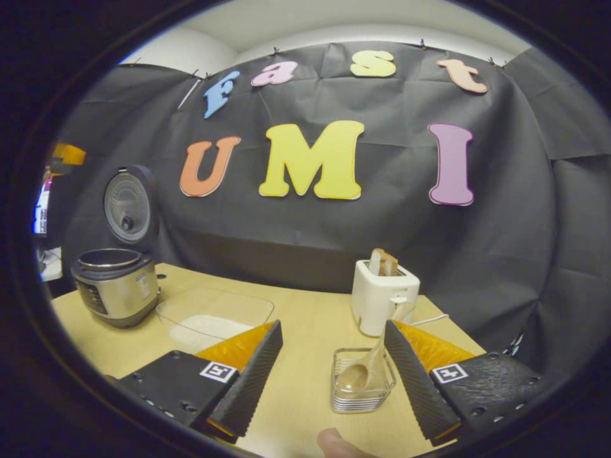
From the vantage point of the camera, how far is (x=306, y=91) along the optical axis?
2.253 feet

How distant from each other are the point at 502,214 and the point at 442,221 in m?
0.23

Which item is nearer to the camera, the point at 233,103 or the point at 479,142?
the point at 479,142

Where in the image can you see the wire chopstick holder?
[361,397]

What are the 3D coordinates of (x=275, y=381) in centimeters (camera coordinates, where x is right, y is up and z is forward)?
(-6.0, -28.0, 25.4)

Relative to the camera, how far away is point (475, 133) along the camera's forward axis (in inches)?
17.64

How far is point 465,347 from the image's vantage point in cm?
28.3

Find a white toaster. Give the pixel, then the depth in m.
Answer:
[383, 296], 0.383 m

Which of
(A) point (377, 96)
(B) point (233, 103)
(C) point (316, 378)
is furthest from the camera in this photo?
(B) point (233, 103)

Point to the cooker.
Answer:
(116, 289)

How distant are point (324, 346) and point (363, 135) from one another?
685 millimetres

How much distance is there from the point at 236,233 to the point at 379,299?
56.8 centimetres

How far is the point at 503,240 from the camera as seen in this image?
1.460 feet

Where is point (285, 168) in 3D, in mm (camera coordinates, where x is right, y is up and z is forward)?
(-73, 239, 703)

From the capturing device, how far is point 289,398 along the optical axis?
0.698ft

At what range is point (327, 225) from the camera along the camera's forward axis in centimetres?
64.9

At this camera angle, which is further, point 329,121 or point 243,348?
point 329,121

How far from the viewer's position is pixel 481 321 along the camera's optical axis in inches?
17.38

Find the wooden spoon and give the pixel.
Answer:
(371,373)

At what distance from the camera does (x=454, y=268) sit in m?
0.54

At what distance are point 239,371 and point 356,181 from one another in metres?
0.62
